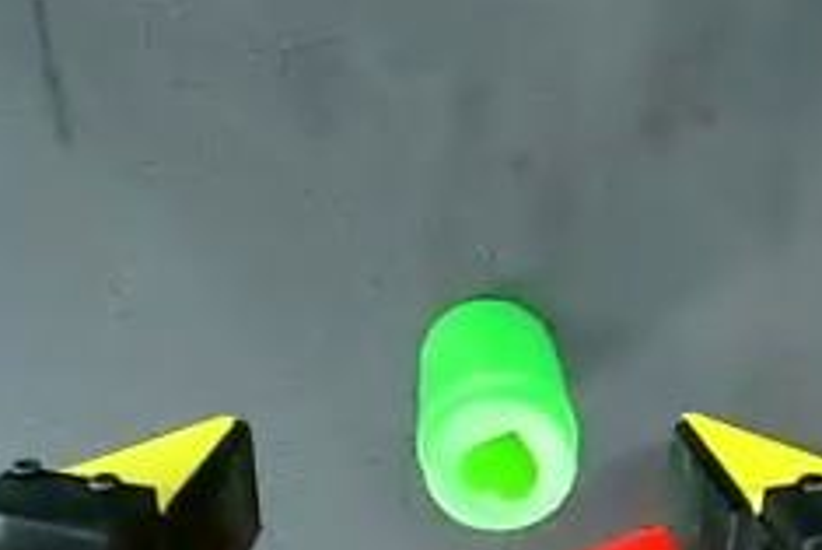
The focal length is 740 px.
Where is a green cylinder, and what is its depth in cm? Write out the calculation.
Location: (501, 436)
Edge pixels: (421, 415), (571, 415)
Size in pixels = 571 - 421 = 150 px
True size: about 2.2 cm
Depth = focal length * true size / size in pixels = 740 * 2.2 / 150 = 10.9 cm
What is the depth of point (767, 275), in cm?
14.7
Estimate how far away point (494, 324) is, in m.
0.134
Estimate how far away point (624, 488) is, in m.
0.148
